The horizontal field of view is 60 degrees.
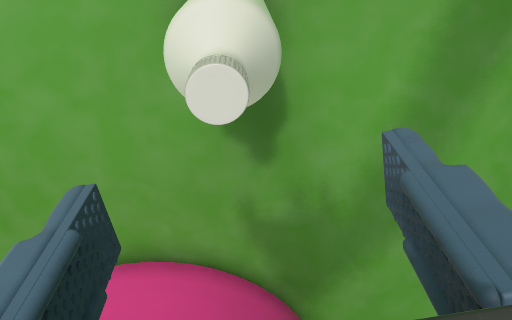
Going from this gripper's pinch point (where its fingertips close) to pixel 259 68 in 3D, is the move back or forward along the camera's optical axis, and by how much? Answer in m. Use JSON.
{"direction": "forward", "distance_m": 0.152}

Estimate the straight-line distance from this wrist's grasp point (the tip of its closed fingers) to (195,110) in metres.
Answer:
0.110

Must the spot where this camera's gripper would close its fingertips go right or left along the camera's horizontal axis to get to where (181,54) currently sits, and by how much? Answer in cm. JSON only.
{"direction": "left", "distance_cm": 4.6}

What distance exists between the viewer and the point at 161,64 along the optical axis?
519mm

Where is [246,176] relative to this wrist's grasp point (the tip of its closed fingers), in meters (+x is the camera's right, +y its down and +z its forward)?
(-0.008, 0.010, 0.433)

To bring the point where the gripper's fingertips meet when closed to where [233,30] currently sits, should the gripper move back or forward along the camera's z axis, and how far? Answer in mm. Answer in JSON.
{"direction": "forward", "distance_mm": 141}

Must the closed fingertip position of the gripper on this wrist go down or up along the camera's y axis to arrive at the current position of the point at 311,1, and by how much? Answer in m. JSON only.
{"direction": "up", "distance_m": 0.187}

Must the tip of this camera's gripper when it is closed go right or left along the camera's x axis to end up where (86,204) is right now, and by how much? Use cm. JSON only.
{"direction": "left", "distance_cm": 4.9}

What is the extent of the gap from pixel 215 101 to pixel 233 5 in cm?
9.5

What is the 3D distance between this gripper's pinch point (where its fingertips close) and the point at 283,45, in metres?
0.390

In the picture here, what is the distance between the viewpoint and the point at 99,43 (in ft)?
1.660

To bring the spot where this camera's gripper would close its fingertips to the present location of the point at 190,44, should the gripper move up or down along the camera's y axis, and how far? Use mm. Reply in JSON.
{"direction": "up", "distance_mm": 87}

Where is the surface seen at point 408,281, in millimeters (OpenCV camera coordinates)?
(229, 183, 672)

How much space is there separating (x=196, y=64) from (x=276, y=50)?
88 mm

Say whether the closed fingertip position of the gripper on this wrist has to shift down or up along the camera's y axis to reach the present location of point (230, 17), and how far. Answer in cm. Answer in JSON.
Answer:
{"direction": "up", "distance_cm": 10.7}

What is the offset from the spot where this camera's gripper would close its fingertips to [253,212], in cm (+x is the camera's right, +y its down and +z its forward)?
(0.1, 6.0, 45.7)

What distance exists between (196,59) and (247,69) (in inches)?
1.31

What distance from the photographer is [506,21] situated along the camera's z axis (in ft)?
1.678

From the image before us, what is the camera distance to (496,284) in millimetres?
80

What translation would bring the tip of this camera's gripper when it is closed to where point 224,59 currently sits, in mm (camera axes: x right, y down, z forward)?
(-14, -67, 96)
